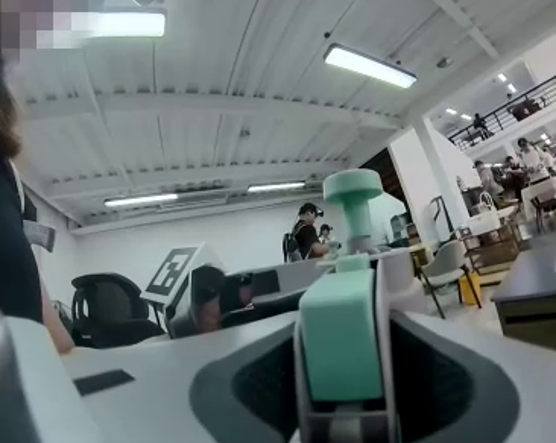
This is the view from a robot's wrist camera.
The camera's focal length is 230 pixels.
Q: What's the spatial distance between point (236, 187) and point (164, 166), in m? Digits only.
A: 1.530
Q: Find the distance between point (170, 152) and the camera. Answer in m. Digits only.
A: 3.260
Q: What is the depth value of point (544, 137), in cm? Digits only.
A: 347.4
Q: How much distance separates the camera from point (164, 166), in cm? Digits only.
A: 357.8
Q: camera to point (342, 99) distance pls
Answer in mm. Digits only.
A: 2721
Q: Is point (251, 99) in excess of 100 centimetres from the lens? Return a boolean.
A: true
